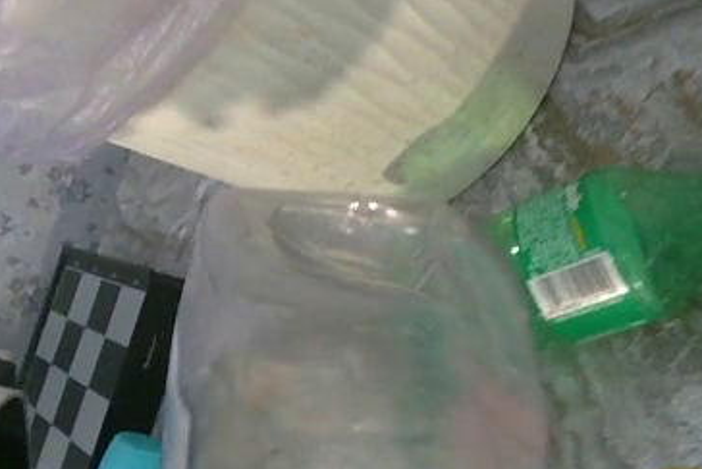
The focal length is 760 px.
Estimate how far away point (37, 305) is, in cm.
74.6
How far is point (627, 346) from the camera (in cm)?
30.5
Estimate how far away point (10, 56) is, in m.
0.251
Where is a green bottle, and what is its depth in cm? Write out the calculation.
Pixel: (612, 249)
Opposite edges: (628, 169), (688, 299)
Apparent size = √((688 − 628)² + (299 − 169)²) = 143 px
True size ≈ 5.2 cm
Distance = focal length × true size ÷ apparent size = 760 × 5.2 ÷ 143 = 27.6 cm
